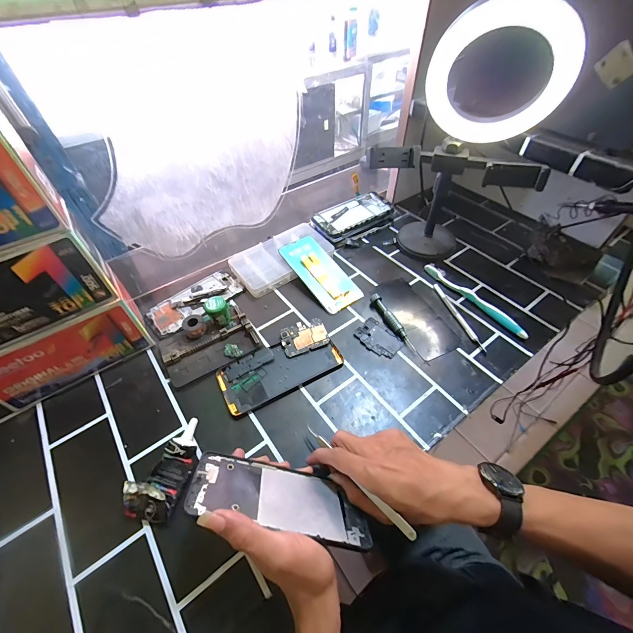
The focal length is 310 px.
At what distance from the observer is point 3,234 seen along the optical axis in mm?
290

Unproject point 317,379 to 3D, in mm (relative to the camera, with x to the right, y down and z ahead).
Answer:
(2, 84, 416)

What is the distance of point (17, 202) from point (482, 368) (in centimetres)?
54.6

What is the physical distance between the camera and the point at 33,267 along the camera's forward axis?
0.314m

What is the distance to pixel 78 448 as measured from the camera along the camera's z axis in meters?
0.365

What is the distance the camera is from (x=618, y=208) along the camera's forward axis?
0.475 m

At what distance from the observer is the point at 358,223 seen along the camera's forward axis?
0.588 meters

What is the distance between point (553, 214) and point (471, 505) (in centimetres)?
54.2

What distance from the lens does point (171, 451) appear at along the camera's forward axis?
0.338 metres

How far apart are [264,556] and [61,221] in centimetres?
35.5

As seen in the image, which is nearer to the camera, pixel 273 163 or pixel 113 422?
pixel 113 422

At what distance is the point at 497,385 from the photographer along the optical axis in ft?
1.335

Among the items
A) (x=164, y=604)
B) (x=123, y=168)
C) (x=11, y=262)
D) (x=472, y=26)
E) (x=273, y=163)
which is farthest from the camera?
(x=273, y=163)

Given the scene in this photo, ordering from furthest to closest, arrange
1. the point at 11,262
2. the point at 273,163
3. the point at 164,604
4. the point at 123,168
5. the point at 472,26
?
the point at 273,163
the point at 123,168
the point at 472,26
the point at 11,262
the point at 164,604

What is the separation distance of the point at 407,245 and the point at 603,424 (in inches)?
47.11

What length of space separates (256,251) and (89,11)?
33.8cm

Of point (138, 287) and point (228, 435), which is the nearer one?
point (228, 435)

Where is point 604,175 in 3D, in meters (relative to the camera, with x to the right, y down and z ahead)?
(0.343, -0.168, 0.371)

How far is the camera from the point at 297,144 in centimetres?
51.4

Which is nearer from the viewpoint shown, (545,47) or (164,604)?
(164,604)

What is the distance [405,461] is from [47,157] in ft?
1.655

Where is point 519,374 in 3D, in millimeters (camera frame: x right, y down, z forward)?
(796, 228, 1223)

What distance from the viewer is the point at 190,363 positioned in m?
0.429
